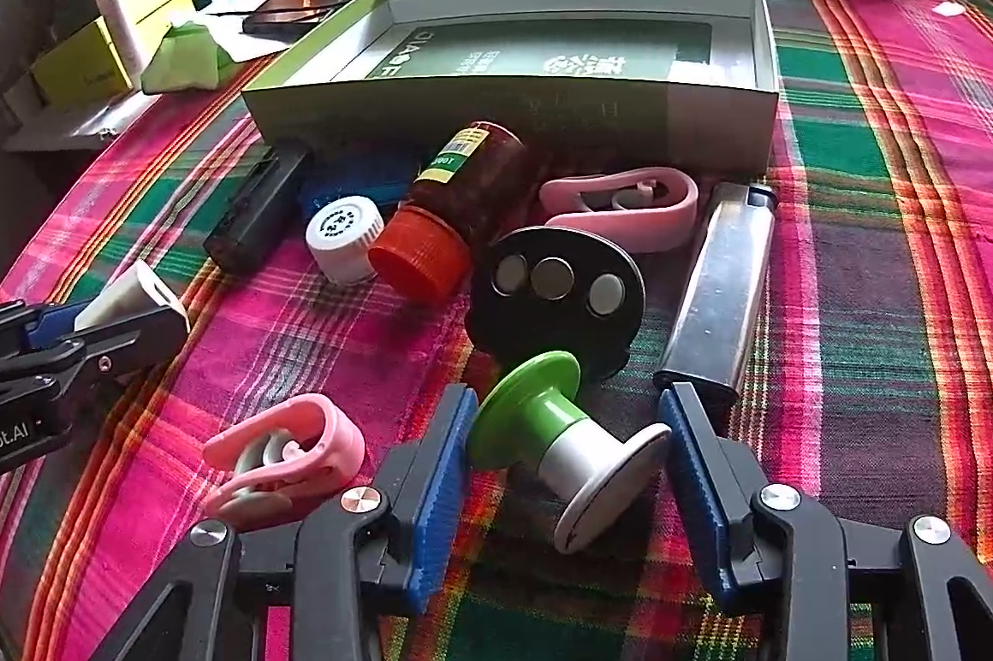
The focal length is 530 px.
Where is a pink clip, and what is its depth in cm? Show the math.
Pixel: (640, 227)
Edges: (546, 223), (697, 204)
Apparent size = sqrt((697 - 546)^2 + (223 - 204)^2) = 152 px
Physical size ≈ 4.5 cm
Distance = focal length * physical size / apparent size = 530 * 4.5 / 152 = 15.7 cm
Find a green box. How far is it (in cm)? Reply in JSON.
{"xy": [640, 61], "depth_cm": 24.5}
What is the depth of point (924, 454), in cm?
10.7
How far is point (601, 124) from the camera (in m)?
0.185
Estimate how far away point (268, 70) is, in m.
0.230
